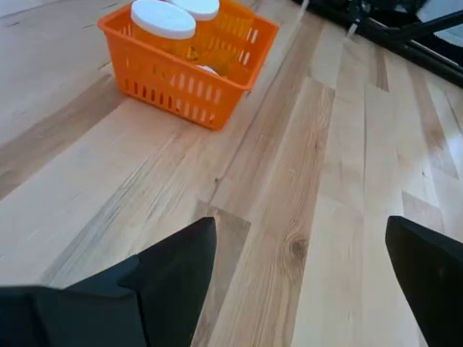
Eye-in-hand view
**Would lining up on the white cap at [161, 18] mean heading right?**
No.

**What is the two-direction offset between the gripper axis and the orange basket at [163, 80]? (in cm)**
left 9.5, up 4.3

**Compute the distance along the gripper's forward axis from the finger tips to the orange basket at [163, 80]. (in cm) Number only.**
14.5

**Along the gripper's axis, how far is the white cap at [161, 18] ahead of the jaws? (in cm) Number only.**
14.5

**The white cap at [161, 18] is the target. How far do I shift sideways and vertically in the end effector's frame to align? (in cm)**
left 9.1, up 8.5

